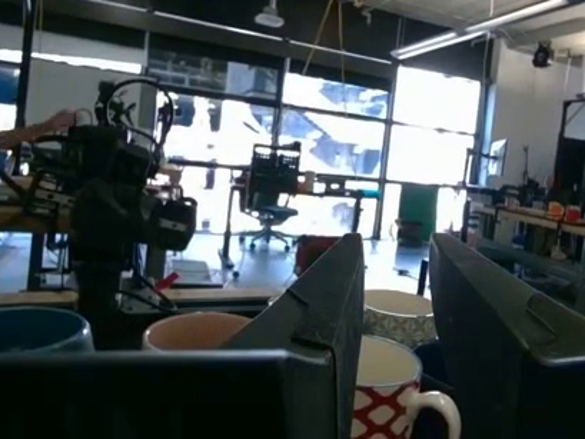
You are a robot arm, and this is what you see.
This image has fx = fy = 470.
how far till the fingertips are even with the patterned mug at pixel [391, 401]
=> 12.7 cm
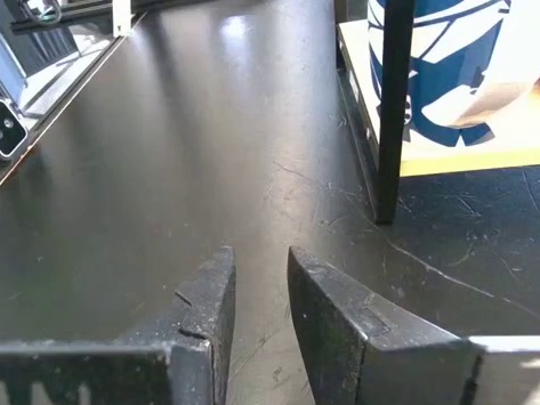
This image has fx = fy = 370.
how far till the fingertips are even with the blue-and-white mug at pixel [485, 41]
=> 5.7 cm
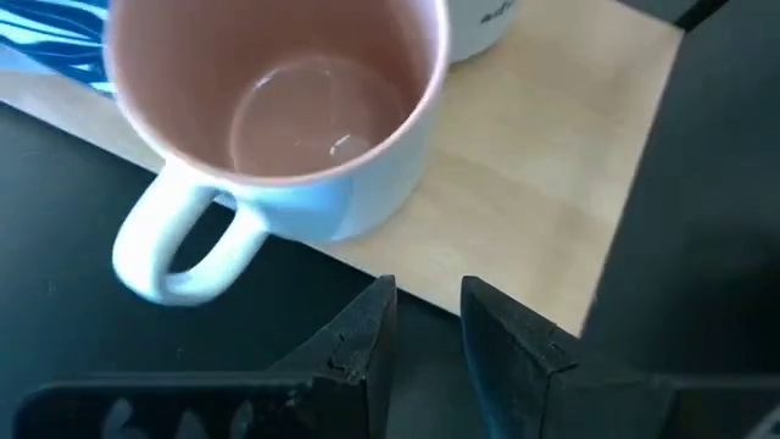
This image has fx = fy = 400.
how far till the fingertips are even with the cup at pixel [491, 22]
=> 11.1 cm
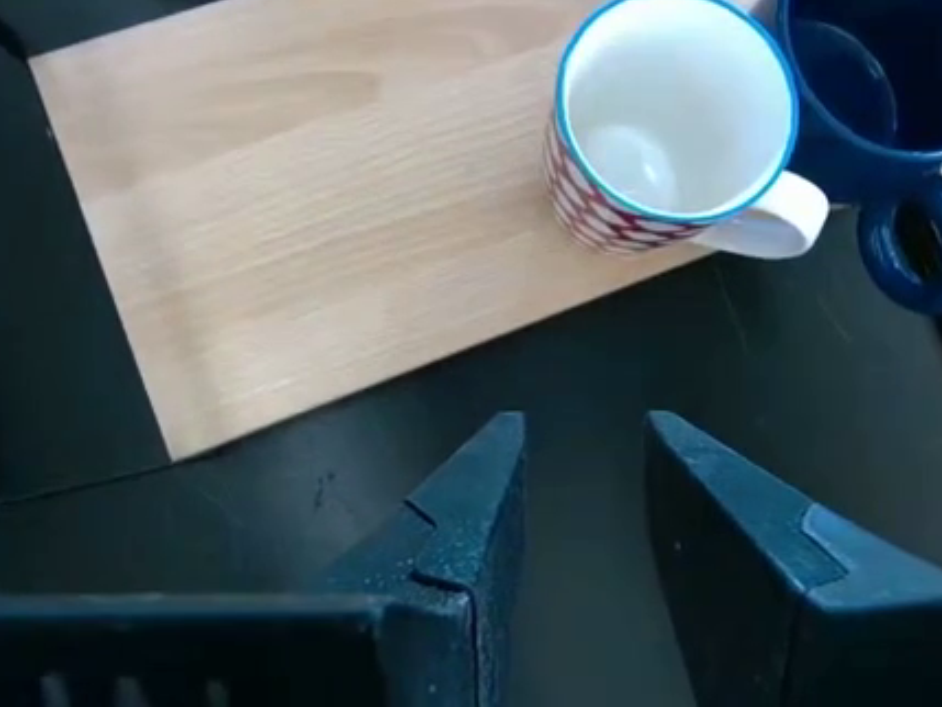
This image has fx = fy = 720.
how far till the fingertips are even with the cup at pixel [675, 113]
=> 23.4 cm
